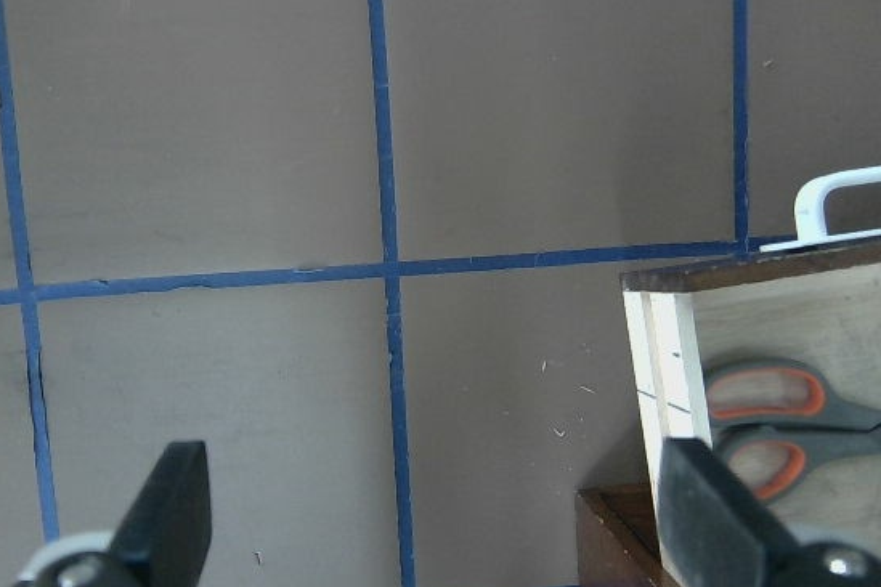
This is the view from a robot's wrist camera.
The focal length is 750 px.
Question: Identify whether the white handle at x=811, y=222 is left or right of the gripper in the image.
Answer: right

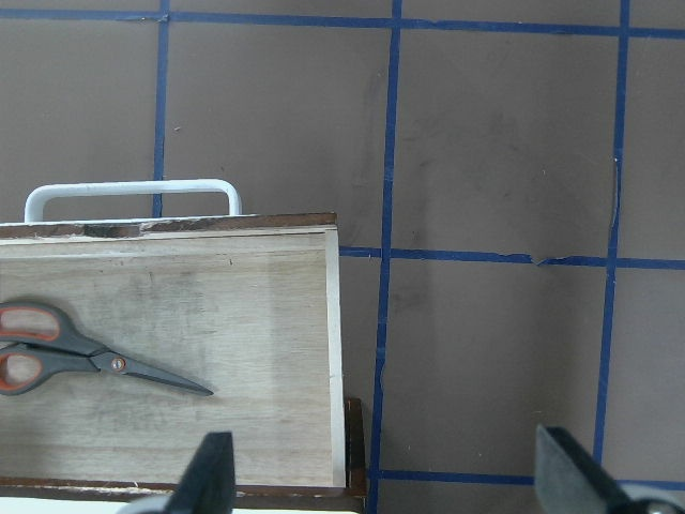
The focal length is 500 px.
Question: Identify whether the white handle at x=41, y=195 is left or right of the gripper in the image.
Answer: left

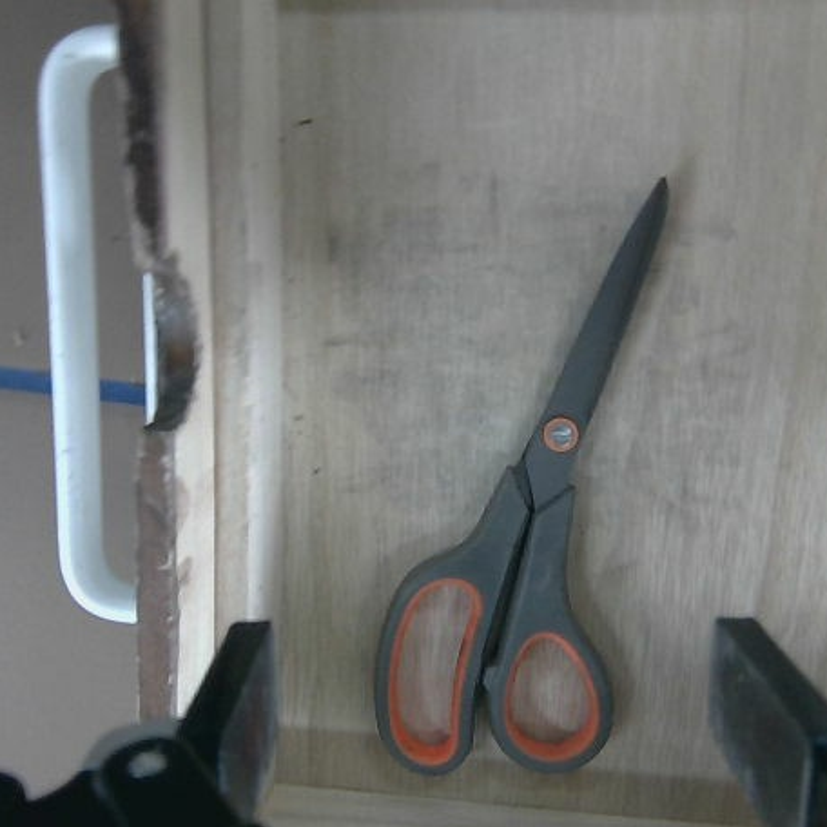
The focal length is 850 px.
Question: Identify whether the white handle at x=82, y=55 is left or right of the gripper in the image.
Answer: left

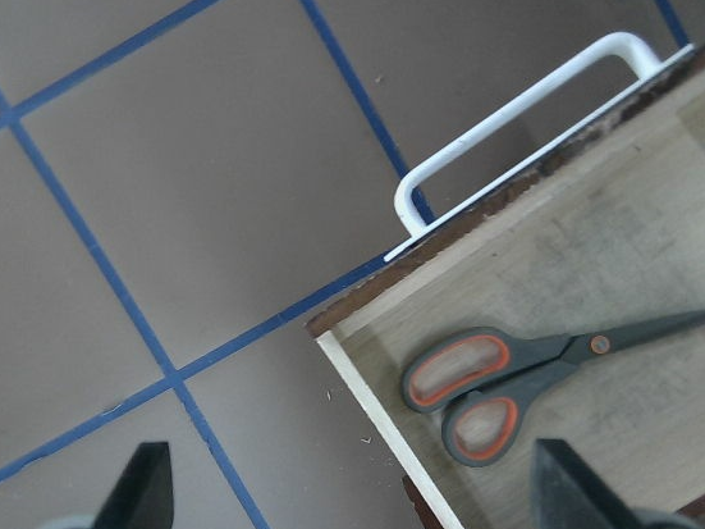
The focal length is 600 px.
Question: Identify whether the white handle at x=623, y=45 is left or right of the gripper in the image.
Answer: right

